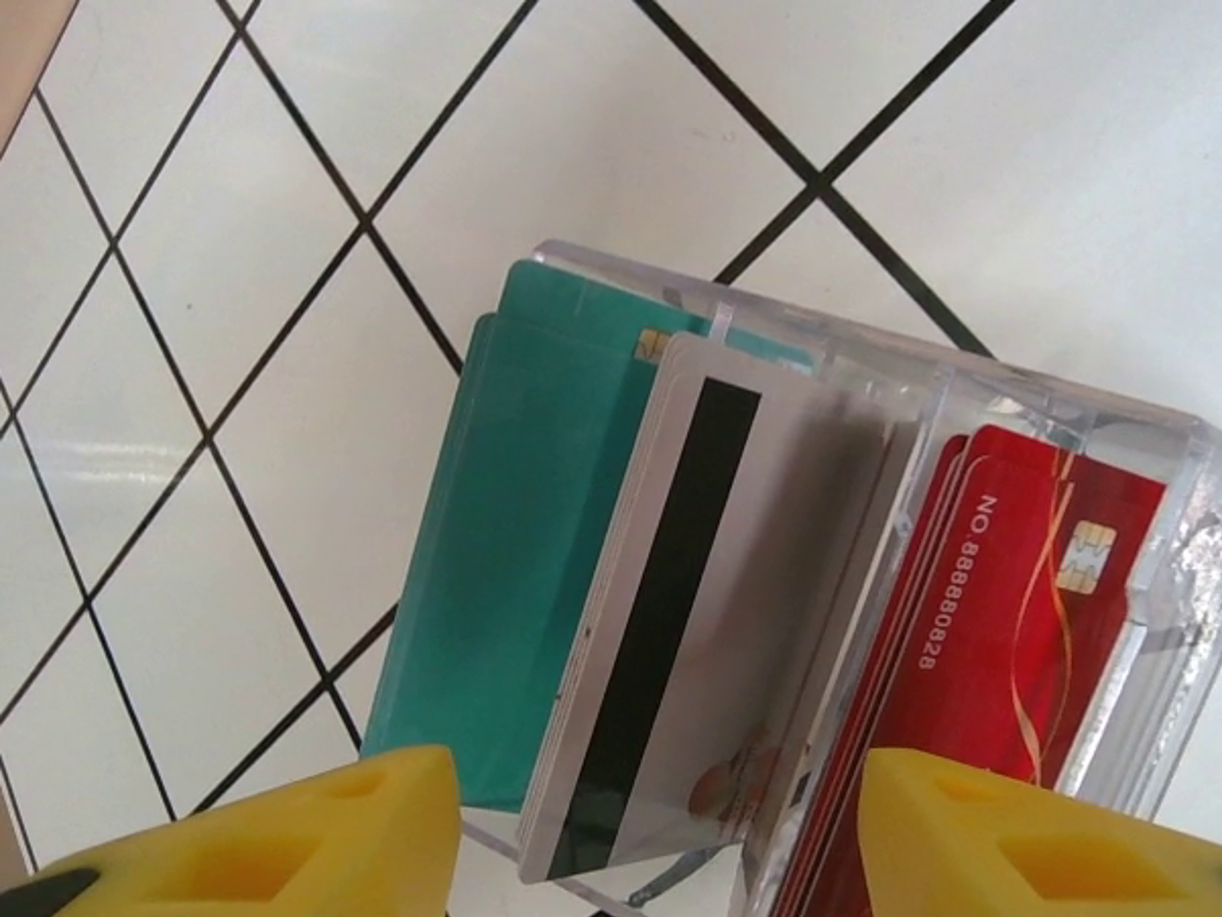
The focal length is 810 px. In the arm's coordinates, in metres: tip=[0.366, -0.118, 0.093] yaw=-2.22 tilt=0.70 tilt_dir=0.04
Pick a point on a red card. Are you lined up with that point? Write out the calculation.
Red card: at (1019, 619)
Spot straight below the gripper: (784, 713)
Offset right in the picture ≈ 0.036 m
Offset up in the picture ≈ 0.017 m
Picture right, in the arm's axes = (cos(yaw), sin(yaw)) = (cos(-2.22), sin(-2.22)) = (-0.605, -0.797)
Picture up, in the arm's axes = (-sin(yaw), cos(yaw)) = (0.797, -0.605)
Move = offset right × picture right + offset up × picture up = 0.036 × (-0.605, -0.797) + 0.017 × (0.797, -0.605) = (-0.008, -0.039) m
New position = tip + move = (0.366, -0.118) + (-0.008, -0.039) = (0.358, -0.157) m
Distance to move = √((-0.008)² + (-0.039)²) = 0.040 m
Lined up (within 0.02 m)? 0.040 ≥ 0.02, so no
